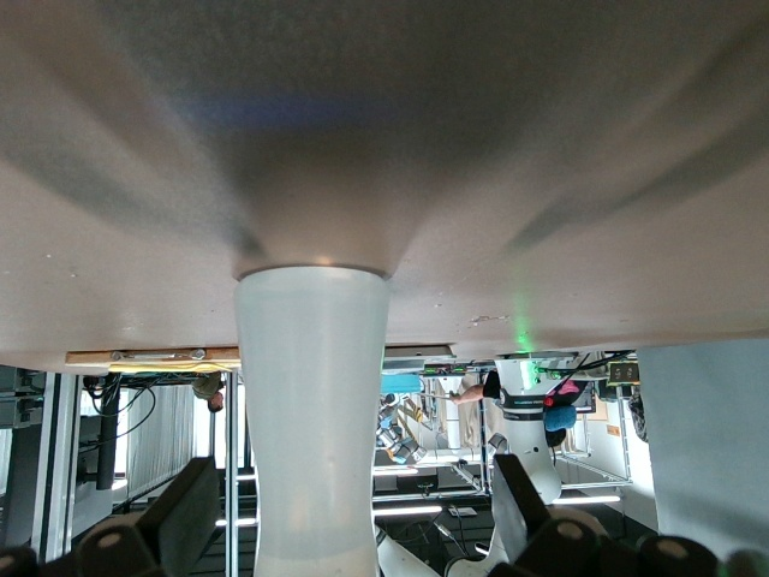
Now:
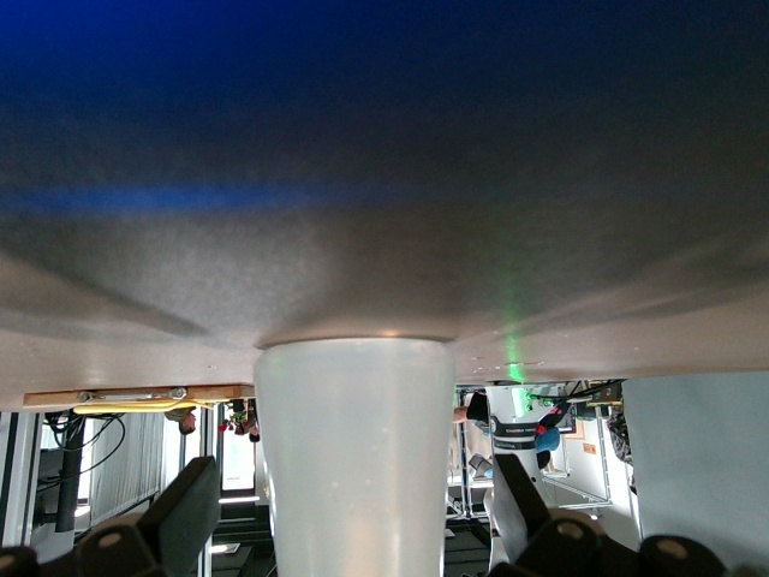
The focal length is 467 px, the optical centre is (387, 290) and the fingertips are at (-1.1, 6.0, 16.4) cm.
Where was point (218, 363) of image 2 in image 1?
[219, 307]
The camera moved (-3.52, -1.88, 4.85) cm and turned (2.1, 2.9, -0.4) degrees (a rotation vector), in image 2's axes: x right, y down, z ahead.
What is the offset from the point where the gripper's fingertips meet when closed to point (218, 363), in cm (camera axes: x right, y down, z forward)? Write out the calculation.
In image 1: (219, 307)
Lens distortion: small
Corrected for the turn = (219, 307) rotated by (-2.1, -2.9, 0.4) degrees = (191, 323)
Parallax in y = 323 - 363 = -40 px
Pixels from centre = 323 - 290 = 33 px
Depth = (focal length * move down - pixels from centre * move ahead) / parallax = (467 * (-1.88) - 33 * 4.85) / (-40) = (-877.96 - 160.05) / (-40) = -1038.01 / (-40) = 26.0 cm
Right of the camera = (x - centre x) * depth / focal length = (218 - 387) * 26.0 / 467 = -9.4 cm
Down from the camera = (y - centre y) * depth / focal length = (363 - 290) * 26.0 / 467 = 4.1 cm
From the fingertips = (right, down, depth) - fingertips = (-9.4, 4.1, 26.0) - (-1.1, 6.0, 16.4) = (-8.3, -1.9, 9.6) cm
Is that point where the fingertips would close? no
